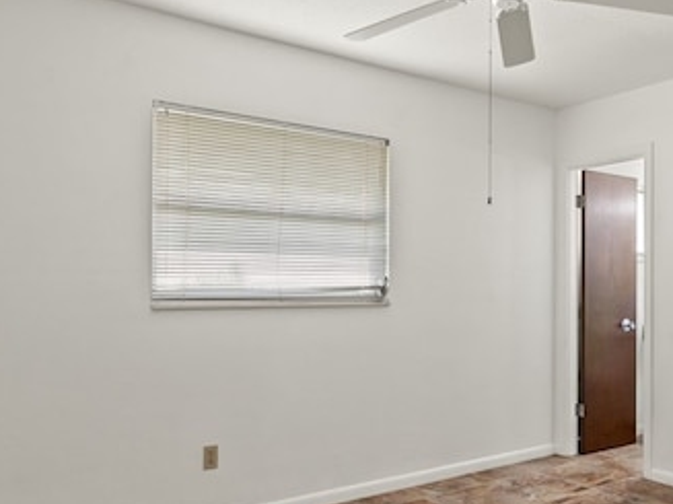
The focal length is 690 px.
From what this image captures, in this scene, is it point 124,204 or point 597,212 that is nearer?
point 124,204

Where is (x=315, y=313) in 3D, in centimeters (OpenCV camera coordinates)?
(-10, 33, 368)

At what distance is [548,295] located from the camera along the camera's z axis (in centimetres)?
466

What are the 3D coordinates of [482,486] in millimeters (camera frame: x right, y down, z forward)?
(864, 1387, 3914)

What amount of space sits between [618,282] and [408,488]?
221 cm

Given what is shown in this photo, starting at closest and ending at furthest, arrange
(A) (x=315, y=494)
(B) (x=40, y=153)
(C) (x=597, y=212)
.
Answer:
(B) (x=40, y=153) < (A) (x=315, y=494) < (C) (x=597, y=212)

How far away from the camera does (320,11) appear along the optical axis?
319 centimetres

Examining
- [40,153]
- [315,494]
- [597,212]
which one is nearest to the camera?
[40,153]

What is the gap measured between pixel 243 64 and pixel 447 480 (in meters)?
2.61

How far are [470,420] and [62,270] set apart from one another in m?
2.51

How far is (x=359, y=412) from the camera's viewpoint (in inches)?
149

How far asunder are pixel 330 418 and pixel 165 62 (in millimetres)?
1945

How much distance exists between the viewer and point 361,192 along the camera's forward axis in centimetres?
386

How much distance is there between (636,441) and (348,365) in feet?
8.71

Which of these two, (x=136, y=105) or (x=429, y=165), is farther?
(x=429, y=165)

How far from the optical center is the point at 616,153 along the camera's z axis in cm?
429

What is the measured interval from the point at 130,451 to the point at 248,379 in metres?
0.63

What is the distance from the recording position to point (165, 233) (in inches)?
130

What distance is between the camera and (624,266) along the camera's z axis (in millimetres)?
4889

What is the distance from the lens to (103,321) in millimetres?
3125

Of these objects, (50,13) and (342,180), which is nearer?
(50,13)

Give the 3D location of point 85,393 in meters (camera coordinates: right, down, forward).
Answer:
(-1.07, 0.62, 3.07)

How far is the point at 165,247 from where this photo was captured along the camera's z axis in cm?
329
